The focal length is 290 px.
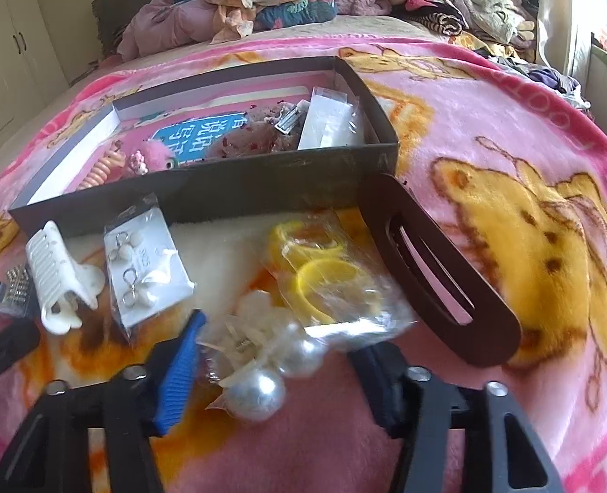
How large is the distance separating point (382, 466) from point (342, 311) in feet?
0.21

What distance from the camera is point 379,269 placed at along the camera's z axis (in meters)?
0.13

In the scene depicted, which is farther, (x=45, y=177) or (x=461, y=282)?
(x=45, y=177)

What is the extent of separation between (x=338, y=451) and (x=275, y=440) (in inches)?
0.94

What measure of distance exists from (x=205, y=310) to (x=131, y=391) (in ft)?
0.21

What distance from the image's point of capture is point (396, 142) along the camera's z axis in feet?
0.45

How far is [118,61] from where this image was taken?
3.897ft

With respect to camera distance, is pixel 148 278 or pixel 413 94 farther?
pixel 413 94

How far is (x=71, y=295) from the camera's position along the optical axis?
100 mm

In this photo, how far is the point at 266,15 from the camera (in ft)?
2.73

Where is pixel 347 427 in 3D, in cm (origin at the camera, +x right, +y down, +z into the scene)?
(1.8, 6.7, 9.1)

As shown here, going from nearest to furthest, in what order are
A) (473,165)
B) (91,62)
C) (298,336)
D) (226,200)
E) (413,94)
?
(298,336) < (226,200) < (473,165) < (413,94) < (91,62)

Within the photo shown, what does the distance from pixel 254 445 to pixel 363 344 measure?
5.7 centimetres

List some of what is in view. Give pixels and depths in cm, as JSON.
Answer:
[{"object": "pink blanket", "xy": [278, 476], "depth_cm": 8.0}, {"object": "brown hair clip", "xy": [442, 266], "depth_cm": 10.9}]

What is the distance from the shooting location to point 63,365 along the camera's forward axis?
10.5 cm

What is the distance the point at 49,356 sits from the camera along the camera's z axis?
0.11 metres

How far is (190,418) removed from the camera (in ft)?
0.32

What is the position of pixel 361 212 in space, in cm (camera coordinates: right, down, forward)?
(3.1, -1.8, 15.2)
